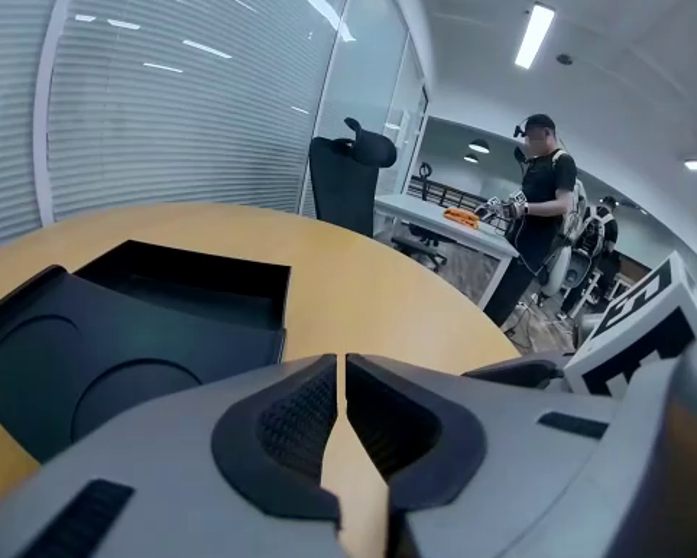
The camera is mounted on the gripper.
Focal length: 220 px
A string stretched from the spot at (501, 88) to the spot at (318, 289) would measure 460.3 cm.
A string stretched from the spot at (422, 308) to the spot at (411, 87) would measure 291.5 cm.
A string stretched from the spot at (289, 347) to the spot at (307, 246) would measure 29.0 cm.
Of the spot at (307, 246) and the spot at (433, 143), the more remote from the camera is the spot at (433, 143).
The spot at (501, 88) has a depth from the camera of 243.3 cm.
In this photo, of the spot at (422, 308) and the spot at (289, 347), the more distant one is the spot at (422, 308).
The depth of the spot at (411, 87) is 199.9 cm.
